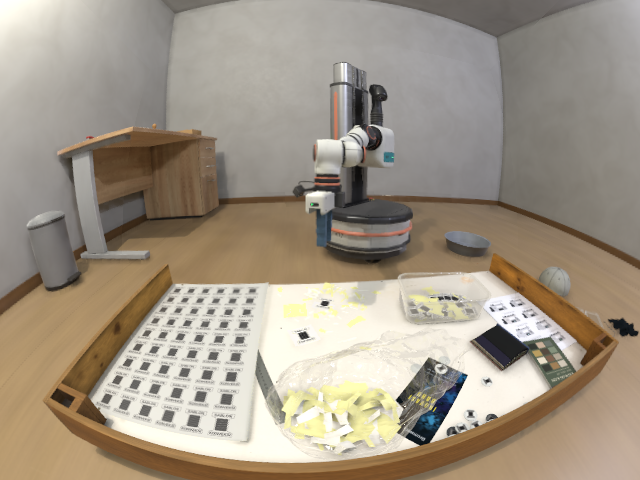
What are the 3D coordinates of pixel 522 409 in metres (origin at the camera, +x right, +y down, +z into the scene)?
(0.310, 0.259, 0.232)

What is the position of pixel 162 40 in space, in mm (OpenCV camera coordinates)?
(-1743, -2208, 1767)

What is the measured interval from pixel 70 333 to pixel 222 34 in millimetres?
3016

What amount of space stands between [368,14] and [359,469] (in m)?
3.422

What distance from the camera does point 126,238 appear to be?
1553 millimetres

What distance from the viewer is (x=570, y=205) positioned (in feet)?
5.410

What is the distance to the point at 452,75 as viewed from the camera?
7.569 ft

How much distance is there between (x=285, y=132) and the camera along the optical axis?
2.461 metres

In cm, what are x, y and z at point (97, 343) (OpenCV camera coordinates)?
(-48.7, 22.7, 36.4)

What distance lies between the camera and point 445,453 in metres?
0.225

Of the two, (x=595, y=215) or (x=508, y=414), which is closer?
(x=508, y=414)

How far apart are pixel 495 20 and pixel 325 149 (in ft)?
11.480

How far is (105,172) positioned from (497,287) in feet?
7.467

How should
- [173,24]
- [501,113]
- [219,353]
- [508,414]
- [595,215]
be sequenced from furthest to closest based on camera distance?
[501,113]
[173,24]
[595,215]
[219,353]
[508,414]

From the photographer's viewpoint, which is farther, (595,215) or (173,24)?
(173,24)

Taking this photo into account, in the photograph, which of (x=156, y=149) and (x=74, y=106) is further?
(x=156, y=149)

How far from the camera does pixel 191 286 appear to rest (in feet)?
2.496

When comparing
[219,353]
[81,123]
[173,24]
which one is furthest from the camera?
[173,24]

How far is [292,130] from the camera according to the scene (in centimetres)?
246.0

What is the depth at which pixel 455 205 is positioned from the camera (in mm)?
2701

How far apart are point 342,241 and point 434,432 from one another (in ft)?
3.019

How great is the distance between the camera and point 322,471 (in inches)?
8.08

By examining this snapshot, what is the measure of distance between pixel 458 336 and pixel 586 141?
8.698 feet
